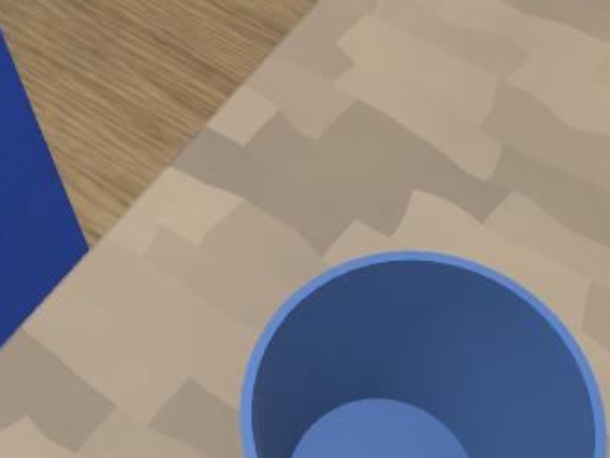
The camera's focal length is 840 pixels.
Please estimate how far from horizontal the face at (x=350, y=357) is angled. 82 deg
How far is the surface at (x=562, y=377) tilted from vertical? 2 deg
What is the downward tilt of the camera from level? 60 deg
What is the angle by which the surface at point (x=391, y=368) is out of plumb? 9 deg
